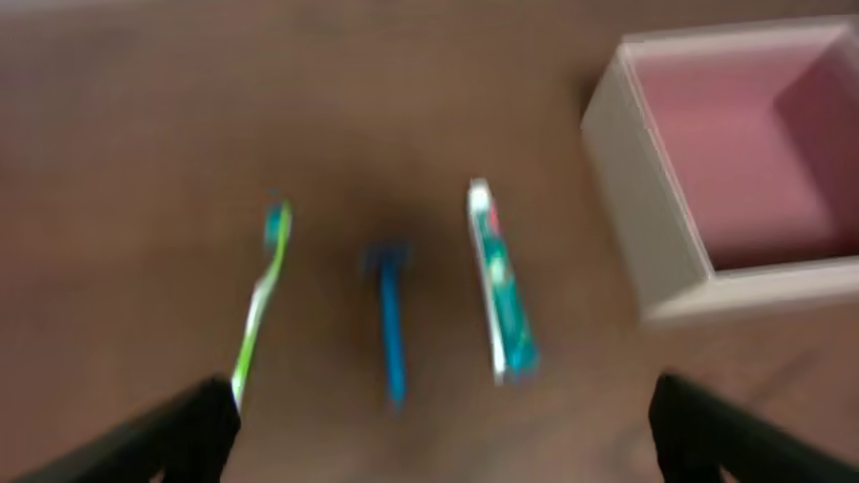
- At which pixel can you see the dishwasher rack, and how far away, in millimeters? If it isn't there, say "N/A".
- N/A
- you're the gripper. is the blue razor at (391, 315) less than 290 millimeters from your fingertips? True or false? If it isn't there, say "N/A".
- True.
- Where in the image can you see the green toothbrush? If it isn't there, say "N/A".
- (259, 307)
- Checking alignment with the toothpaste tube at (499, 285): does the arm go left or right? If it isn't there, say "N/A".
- For alignment with the toothpaste tube at (499, 285), the direction of travel is right.
